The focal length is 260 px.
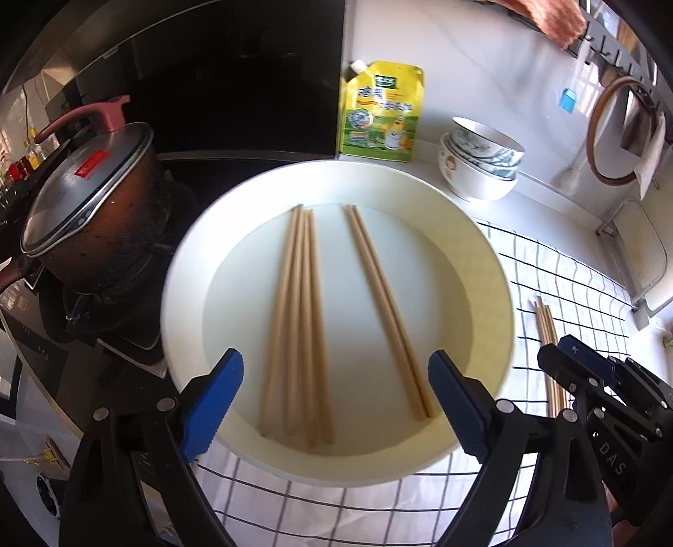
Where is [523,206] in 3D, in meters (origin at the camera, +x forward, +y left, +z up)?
(0.382, -0.360, 0.144)

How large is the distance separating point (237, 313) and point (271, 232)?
0.097 metres

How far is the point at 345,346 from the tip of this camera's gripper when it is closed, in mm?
83

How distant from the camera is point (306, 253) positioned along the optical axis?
251mm

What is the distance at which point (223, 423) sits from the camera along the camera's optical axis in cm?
14.2

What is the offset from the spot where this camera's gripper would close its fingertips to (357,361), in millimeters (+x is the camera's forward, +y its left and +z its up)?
(74, -18, -31)

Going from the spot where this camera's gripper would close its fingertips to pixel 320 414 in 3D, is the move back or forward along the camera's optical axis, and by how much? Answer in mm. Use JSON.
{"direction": "forward", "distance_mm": 48}

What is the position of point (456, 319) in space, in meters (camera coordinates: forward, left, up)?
(0.228, -0.116, -0.036)

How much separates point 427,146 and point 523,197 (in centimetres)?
22.6

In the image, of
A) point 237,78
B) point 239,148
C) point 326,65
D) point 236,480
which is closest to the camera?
point 236,480

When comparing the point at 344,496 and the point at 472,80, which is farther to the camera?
the point at 472,80

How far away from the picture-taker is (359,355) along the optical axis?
0.207 meters

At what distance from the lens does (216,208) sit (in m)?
0.214

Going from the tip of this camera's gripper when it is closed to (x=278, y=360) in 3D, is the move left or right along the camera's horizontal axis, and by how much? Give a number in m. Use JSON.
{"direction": "left", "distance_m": 0.047}

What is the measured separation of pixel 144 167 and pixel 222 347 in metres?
0.180

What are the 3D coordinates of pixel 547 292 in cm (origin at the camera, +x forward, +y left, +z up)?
(28.2, -30.9, -1.5)

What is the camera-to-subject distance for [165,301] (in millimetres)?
160

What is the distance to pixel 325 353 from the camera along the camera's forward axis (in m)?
0.206

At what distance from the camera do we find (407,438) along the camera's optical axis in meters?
0.171

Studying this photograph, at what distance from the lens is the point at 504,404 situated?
64mm

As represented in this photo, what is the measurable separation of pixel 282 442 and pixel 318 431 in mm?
29

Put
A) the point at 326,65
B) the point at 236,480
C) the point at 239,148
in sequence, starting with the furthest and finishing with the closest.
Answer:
the point at 239,148 → the point at 326,65 → the point at 236,480

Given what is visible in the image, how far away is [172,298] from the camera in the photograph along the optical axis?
168 millimetres

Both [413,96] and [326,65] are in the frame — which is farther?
[413,96]

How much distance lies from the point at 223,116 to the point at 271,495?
49.8 centimetres

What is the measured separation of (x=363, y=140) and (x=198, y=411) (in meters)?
0.425

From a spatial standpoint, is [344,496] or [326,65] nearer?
[344,496]
